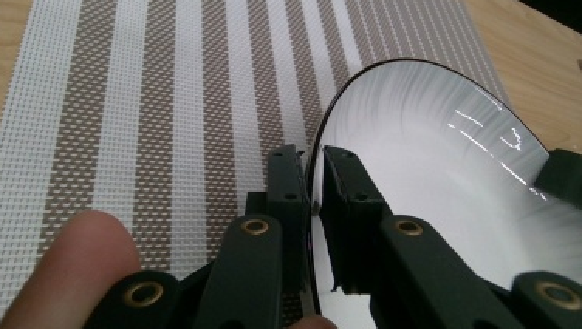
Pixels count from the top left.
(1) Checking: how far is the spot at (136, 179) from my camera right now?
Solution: 4.1 in
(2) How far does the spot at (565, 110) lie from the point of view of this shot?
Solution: 12.5 in
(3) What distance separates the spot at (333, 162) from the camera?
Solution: 3.6 in
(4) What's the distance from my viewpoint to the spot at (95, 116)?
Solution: 4.2 in
